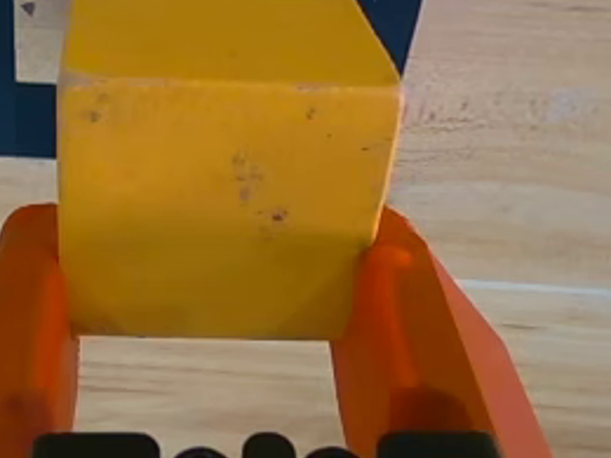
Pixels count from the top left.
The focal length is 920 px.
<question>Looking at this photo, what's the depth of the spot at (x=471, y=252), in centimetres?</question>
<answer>23.1 cm</answer>
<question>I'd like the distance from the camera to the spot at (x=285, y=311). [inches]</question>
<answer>5.3 in</answer>
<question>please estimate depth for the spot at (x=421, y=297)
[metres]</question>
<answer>0.121 m</answer>
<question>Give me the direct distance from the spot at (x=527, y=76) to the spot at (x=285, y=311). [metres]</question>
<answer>0.093 m</answer>
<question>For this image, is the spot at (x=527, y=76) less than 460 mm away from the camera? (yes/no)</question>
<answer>Yes</answer>
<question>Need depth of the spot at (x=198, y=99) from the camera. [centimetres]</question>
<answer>11.3 cm</answer>
